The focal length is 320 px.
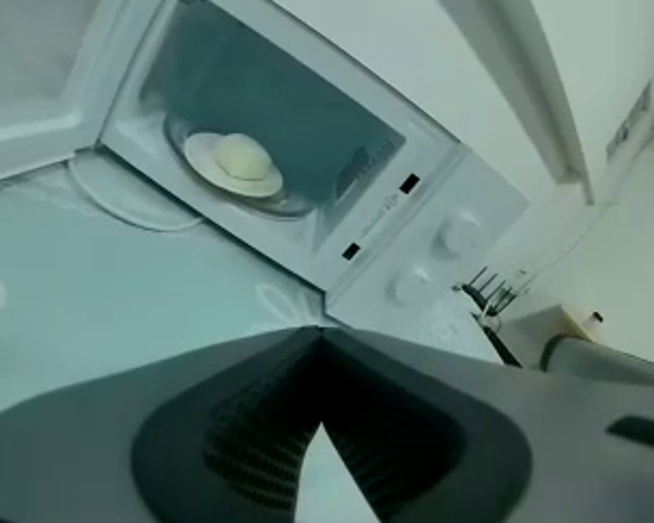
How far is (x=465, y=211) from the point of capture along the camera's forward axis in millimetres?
313

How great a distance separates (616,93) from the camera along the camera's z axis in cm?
111.1

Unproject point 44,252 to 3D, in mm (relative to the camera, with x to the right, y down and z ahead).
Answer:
(-231, 7, 221)

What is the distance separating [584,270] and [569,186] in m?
0.810

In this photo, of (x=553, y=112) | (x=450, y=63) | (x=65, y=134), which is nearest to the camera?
(x=65, y=134)

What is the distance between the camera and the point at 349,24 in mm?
627

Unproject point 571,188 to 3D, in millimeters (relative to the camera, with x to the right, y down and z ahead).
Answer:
(1617, -394, 1830)

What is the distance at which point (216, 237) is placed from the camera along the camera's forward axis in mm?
382

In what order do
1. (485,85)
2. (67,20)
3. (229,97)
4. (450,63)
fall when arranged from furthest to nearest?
(485,85) → (450,63) → (229,97) → (67,20)

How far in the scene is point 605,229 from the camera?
211.0cm

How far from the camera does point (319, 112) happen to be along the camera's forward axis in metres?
0.538

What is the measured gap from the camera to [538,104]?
1.115 meters

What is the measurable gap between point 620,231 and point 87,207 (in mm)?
3035

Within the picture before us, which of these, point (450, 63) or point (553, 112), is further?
point (553, 112)

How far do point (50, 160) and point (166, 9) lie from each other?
194 mm

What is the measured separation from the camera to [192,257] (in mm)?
338

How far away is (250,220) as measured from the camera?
378mm

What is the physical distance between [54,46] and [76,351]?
23.9cm

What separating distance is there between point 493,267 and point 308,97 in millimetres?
1952

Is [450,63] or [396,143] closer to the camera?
[396,143]

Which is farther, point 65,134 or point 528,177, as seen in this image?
point 528,177

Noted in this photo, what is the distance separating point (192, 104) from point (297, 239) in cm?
31.9

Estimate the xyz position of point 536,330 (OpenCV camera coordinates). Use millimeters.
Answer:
(1630, 613, 2394)
